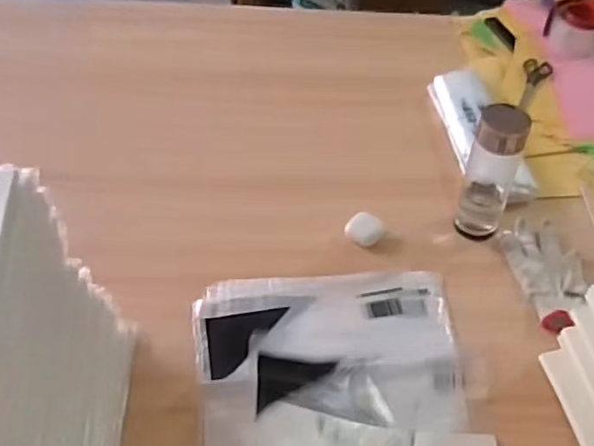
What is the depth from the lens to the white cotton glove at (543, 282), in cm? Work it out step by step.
Edge pixels: (515, 221), (573, 322)
Real size across the line of sight ~ 15.9 cm
Apparent size = sqrt((573 - 515)**2 + (322 - 221)**2) = 116 px
Focal length ~ 600 px
Depth = focal length * real size / apparent size = 600 * 15.9 / 116 = 82.2 cm
